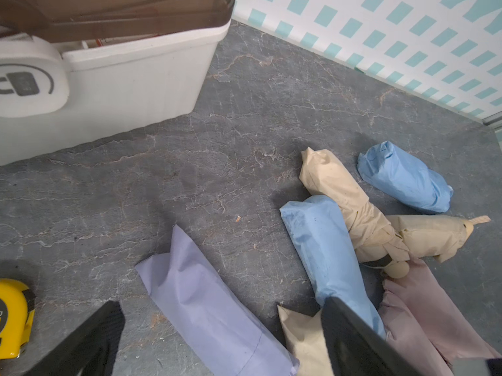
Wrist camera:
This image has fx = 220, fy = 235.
Question: How far to the side of the end effector does the lilac umbrella at (208, 315) lie in centimeters?
Answer: left 0.9cm

Question: Please estimate how far the lilac umbrella at (208, 315) lies ahead of the gripper tips along its pointing axis.
a: 2.3cm
b: 1.4cm
c: 6.2cm
d: 3.8cm
Answer: c

